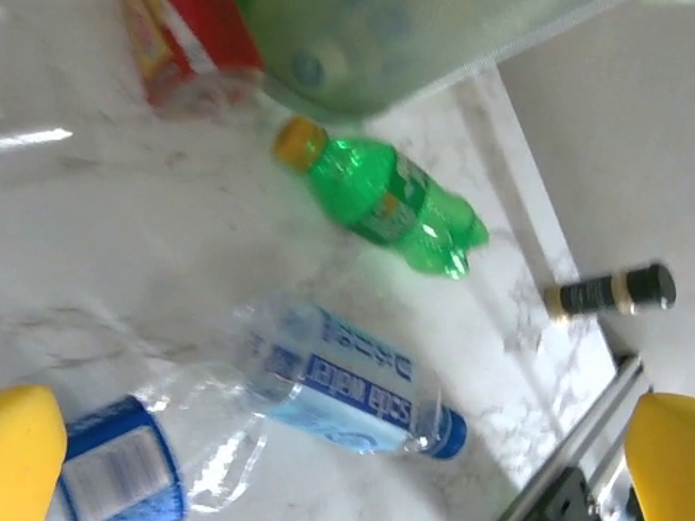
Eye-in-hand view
Input: For an arm entering from the left edge of the camera's view, which of the red-labelled bottle at x=181, y=19 or the green bottle at x=384, y=194 is first in line?
Output: The red-labelled bottle.
Input: Suppose the green bottle at x=384, y=194 stays put and the red-labelled bottle at x=181, y=19 gets nudged toward it. Seen from the camera, does the red-labelled bottle at x=181, y=19 slide left or right?
Output: Right.
